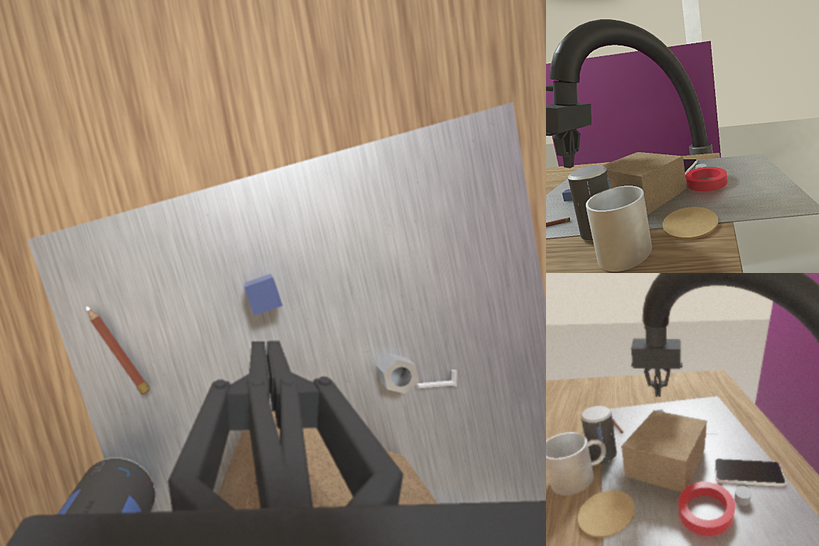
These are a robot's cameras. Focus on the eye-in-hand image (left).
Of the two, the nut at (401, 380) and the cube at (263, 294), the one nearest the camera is the cube.
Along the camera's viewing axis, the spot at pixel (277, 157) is 0.244 metres out.
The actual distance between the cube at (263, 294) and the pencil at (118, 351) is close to 0.128 metres.
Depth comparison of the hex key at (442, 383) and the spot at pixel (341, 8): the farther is the hex key at (442, 383).
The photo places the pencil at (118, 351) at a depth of 0.240 metres.
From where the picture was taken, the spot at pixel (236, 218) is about 0.244 metres away.
